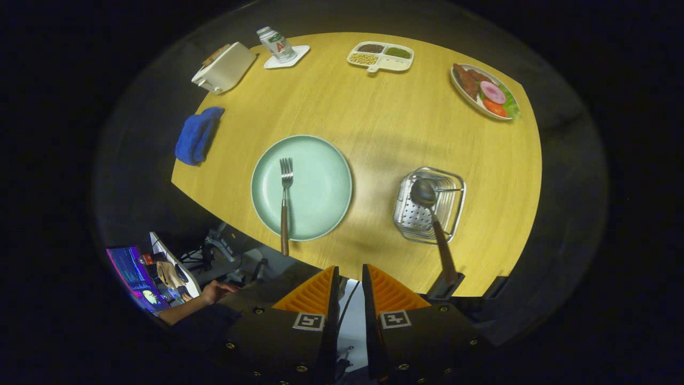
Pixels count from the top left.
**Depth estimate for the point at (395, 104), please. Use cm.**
~29.4 centimeters

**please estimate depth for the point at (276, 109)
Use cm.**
~33.9 centimeters

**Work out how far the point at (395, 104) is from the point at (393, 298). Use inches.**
~14.2 inches

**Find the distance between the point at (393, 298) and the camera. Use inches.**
~3.5 inches

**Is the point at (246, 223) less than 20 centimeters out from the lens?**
No

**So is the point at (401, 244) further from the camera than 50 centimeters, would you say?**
No

